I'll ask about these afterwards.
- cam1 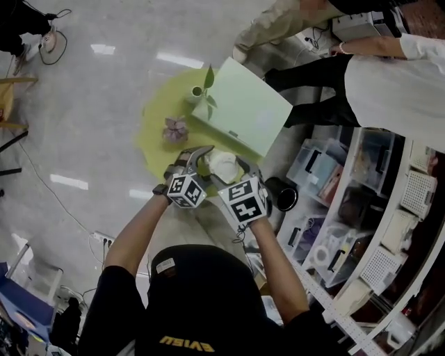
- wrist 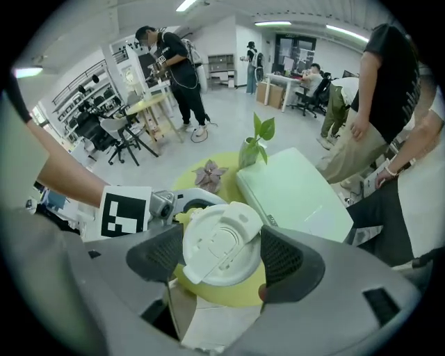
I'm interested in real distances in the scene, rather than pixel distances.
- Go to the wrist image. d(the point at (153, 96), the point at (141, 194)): 166 cm
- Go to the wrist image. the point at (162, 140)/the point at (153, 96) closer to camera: the point at (153, 96)
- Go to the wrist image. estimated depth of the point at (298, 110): 211 cm
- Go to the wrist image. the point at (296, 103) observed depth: 217 cm
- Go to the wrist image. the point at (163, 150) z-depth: 154 cm
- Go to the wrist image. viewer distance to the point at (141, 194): 12 cm
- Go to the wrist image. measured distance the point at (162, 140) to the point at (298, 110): 323 cm
